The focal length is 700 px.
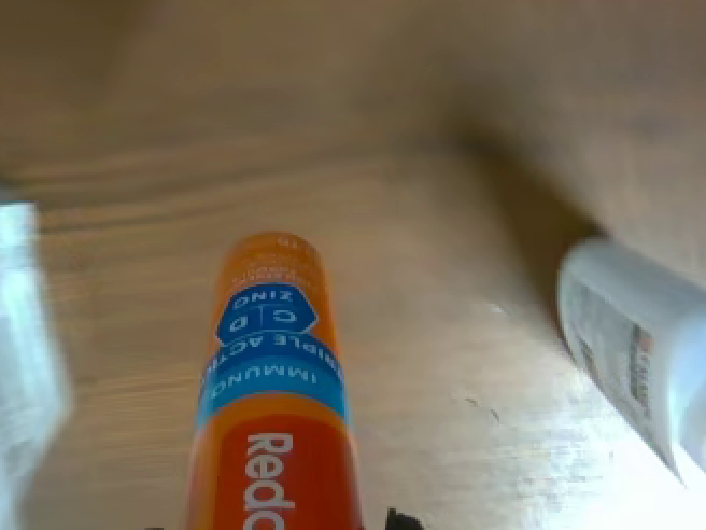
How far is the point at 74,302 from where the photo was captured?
0.28m

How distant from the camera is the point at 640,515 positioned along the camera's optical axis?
32.4cm

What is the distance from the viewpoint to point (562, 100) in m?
0.28

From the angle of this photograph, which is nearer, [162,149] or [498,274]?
[162,149]

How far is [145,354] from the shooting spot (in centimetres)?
29.2

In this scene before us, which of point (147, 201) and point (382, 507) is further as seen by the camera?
point (382, 507)

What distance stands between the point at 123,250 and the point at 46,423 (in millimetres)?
76

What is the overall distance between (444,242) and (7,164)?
0.588 feet

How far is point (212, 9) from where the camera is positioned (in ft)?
0.86

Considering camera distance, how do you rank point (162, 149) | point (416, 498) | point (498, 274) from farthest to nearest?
point (416, 498) > point (498, 274) > point (162, 149)

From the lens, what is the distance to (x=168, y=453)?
0.30 meters

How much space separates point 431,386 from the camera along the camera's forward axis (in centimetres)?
30.3

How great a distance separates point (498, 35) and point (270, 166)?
0.10 metres

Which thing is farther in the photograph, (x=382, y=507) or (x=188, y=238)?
(x=382, y=507)

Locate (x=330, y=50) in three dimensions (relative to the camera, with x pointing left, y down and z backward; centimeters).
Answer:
(1.0, -8.0, -26.8)

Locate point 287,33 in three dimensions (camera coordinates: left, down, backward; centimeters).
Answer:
(2.5, -8.6, -26.5)

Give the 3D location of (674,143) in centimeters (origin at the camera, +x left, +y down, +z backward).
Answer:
(-11.7, -4.4, -28.4)

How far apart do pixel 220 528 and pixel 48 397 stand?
0.21 metres

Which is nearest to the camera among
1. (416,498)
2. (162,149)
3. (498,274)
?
(162,149)

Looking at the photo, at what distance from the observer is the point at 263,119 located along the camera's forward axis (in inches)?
10.70

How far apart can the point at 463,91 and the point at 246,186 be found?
0.291ft

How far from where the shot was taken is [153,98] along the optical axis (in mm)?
267
